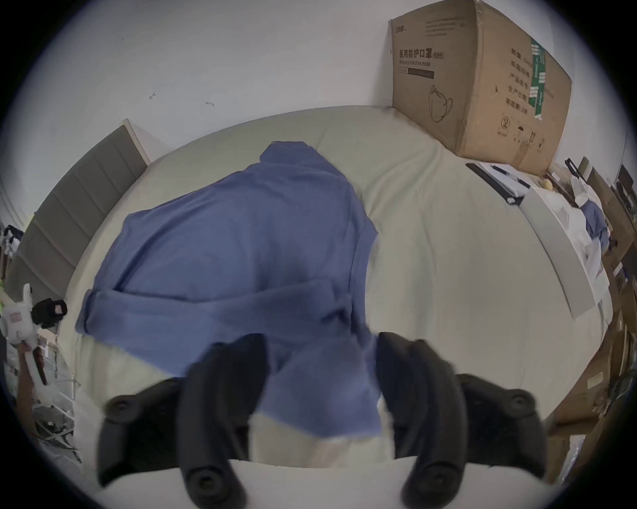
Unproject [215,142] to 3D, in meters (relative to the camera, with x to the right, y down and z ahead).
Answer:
(-0.432, -0.470, 0.637)

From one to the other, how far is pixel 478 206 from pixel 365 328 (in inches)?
12.13

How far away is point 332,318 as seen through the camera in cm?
19.8

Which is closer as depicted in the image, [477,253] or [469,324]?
[469,324]

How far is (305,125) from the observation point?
56.8 centimetres

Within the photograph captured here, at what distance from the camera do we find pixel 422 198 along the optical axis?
28.2 cm

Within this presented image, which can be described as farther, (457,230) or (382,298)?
(457,230)

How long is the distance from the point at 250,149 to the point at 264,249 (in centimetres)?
40.8

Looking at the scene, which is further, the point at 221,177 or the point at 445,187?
the point at 221,177

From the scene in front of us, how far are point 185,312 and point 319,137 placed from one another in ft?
1.71

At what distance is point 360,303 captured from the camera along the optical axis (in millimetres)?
198

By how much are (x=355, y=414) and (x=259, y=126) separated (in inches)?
35.68

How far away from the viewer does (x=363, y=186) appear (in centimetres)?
31.2

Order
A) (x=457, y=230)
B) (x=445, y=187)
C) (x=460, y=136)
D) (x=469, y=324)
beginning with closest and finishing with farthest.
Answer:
(x=469, y=324)
(x=457, y=230)
(x=445, y=187)
(x=460, y=136)

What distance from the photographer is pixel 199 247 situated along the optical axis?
0.899 feet

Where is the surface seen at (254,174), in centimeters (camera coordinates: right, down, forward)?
(-13.0, -16.2, 35.2)

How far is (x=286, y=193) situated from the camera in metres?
0.30

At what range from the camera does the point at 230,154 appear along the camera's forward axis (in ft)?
1.63

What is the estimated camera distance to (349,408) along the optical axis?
136 millimetres

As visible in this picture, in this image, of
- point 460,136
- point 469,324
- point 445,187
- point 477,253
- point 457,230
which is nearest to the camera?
point 469,324

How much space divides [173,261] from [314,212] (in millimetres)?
254

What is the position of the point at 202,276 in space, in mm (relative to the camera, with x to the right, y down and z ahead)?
(-171, 33, 247)

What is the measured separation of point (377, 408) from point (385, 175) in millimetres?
356
